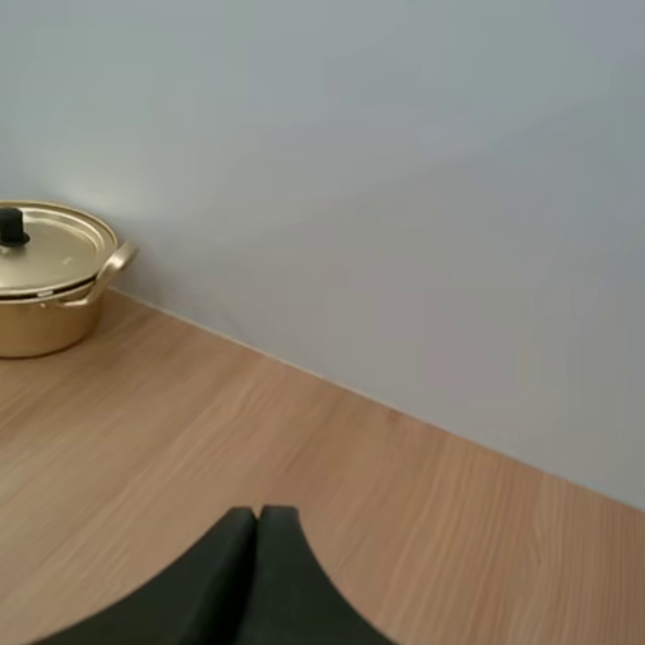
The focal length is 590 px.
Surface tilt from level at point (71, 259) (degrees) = 2°
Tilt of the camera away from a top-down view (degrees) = 57°
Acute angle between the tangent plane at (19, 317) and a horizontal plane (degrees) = 77°
